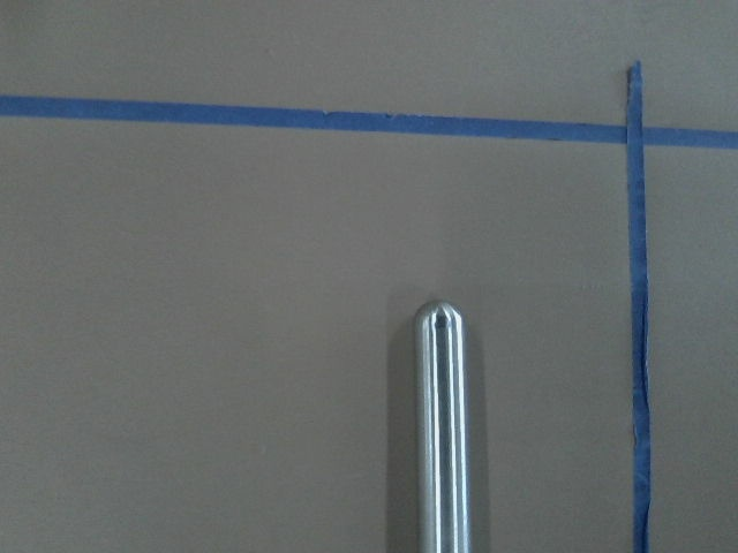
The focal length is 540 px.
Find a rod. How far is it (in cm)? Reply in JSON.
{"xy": [439, 323], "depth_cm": 24.8}
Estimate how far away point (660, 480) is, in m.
0.28
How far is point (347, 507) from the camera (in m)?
0.26
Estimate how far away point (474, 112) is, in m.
0.27
